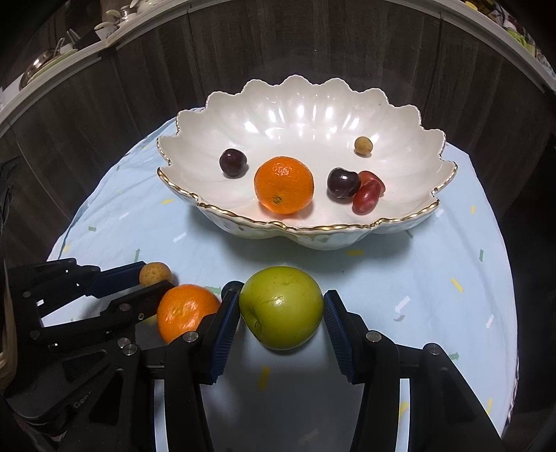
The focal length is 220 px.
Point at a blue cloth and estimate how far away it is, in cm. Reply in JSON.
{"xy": [437, 281], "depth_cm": 13.9}
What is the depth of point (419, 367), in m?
0.060
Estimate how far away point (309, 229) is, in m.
0.100
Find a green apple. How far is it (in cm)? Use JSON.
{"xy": [280, 300], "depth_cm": 10.2}
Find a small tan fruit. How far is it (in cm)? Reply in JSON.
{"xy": [155, 272], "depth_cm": 13.3}
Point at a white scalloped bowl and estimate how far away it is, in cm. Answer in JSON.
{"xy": [302, 120], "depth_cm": 26.8}
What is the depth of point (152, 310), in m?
0.114
